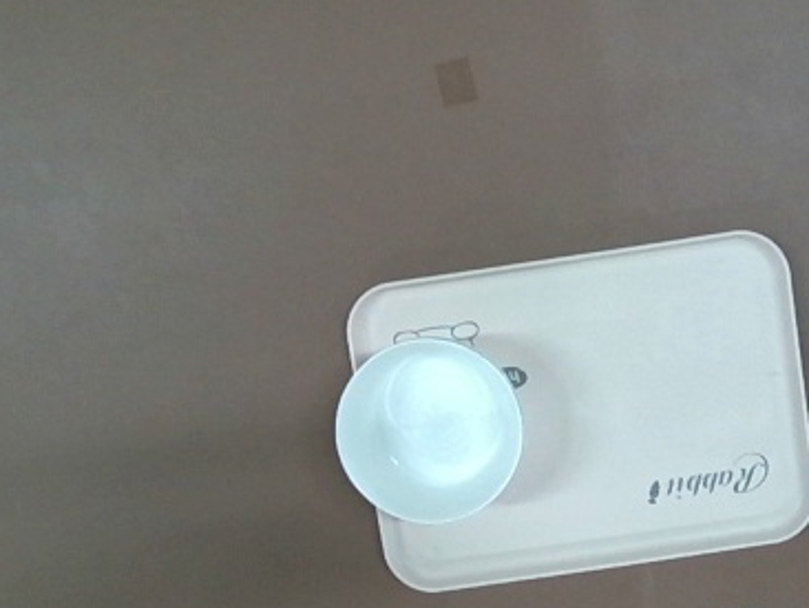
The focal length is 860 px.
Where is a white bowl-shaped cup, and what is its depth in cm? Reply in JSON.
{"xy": [429, 416], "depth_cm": 58.4}
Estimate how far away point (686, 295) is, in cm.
59.2
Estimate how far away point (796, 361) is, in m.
0.594
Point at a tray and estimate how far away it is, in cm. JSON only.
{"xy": [650, 361], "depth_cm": 59.6}
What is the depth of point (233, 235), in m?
0.593
